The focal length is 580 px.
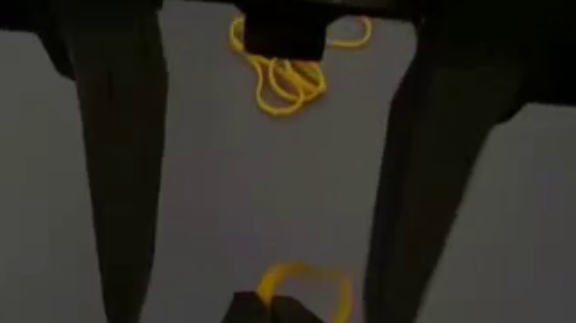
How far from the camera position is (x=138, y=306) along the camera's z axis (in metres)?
0.101

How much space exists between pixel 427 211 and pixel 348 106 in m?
0.246

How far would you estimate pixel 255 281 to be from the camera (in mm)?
253

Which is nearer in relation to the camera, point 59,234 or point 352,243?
point 59,234

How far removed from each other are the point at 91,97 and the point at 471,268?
0.748ft

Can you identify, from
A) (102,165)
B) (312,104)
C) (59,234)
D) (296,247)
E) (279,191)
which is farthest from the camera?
(312,104)

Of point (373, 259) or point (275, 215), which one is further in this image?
point (275, 215)

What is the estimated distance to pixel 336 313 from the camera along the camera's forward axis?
0.822ft

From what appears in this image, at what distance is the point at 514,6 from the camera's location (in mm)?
108

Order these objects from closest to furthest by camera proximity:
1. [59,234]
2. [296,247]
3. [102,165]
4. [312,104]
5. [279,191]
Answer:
1. [102,165]
2. [59,234]
3. [296,247]
4. [279,191]
5. [312,104]

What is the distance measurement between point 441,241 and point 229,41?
0.922 feet

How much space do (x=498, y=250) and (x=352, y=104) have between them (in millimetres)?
115

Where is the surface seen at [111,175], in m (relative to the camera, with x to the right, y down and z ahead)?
(-0.032, 0.003, 0.101)

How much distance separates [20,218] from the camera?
0.811 feet

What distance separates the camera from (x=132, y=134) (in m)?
0.103

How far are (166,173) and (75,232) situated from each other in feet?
0.180

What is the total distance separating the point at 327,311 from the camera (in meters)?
0.250

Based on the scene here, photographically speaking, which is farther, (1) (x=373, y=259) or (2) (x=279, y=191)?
(2) (x=279, y=191)

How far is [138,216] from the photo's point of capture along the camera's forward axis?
101 mm

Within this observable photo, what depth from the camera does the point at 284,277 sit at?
257mm

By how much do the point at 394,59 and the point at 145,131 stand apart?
0.299 metres

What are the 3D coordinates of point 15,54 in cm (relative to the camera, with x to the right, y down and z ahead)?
(-15.3, -6.0, 31.6)

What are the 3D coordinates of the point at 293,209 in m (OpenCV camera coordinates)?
(0.002, 0.024, 0.285)
